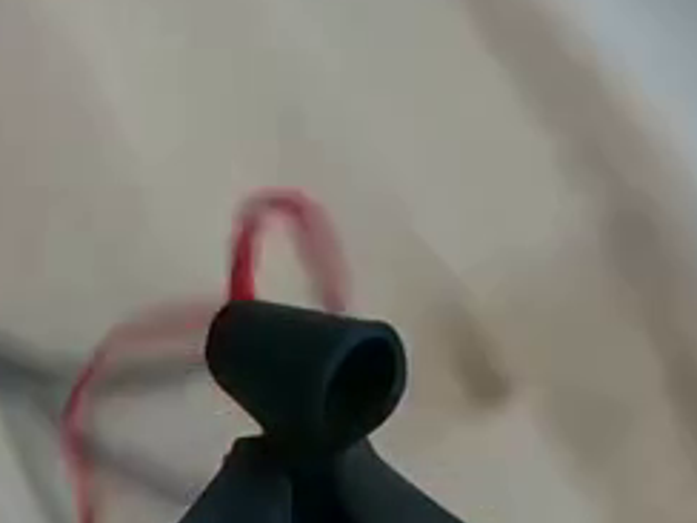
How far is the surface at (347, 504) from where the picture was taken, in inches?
3.4 in.
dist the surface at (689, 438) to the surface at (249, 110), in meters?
0.104 m.
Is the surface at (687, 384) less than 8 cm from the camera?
No.
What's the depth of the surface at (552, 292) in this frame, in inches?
7.3 in.
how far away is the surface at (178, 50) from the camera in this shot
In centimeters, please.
18.9 cm.
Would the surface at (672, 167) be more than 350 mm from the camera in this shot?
No.
